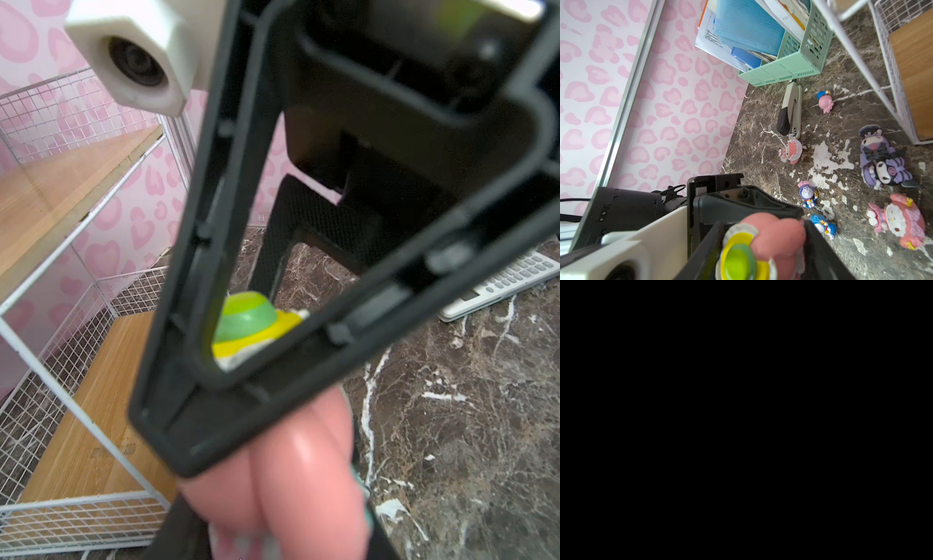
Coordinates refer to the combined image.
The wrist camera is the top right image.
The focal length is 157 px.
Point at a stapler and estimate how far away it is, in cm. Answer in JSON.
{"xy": [791, 111], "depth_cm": 40.7}
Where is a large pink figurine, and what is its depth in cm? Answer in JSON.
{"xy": [896, 220], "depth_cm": 19.7}
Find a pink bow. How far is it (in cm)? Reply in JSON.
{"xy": [804, 184], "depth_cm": 33.7}
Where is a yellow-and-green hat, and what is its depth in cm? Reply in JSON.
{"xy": [740, 262], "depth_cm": 6.9}
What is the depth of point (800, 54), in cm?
35.5
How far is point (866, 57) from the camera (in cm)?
31.8
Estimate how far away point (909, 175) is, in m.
0.208
